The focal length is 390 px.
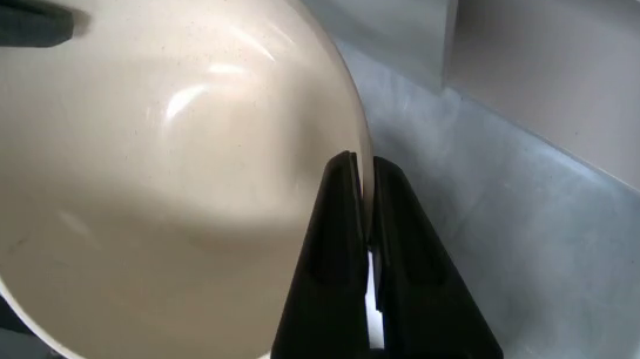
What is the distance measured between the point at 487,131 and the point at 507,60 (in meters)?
0.127

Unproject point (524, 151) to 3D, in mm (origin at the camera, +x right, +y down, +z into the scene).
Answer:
(299, -40, 547)

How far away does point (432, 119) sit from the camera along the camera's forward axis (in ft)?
1.922

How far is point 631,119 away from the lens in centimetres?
41.1

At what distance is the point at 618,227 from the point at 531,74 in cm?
25.9

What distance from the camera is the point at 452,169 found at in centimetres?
57.8

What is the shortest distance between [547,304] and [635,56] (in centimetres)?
34.6

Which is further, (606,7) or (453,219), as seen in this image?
(453,219)

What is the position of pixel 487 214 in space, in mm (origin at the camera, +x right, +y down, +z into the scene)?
(252, 52, 565)

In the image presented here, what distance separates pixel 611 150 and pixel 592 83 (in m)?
0.079

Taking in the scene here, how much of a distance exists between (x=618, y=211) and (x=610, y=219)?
0.051ft

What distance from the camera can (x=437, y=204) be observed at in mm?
587

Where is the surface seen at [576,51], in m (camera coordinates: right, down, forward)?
(0.297, -0.149, 0.431)

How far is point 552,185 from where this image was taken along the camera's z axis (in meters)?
0.536

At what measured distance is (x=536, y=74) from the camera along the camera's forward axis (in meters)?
0.445

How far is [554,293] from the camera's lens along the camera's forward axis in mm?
539

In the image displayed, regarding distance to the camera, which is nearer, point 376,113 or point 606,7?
point 606,7

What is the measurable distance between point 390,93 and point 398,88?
0.048 feet

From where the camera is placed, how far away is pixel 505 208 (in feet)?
1.827

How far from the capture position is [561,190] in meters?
0.533
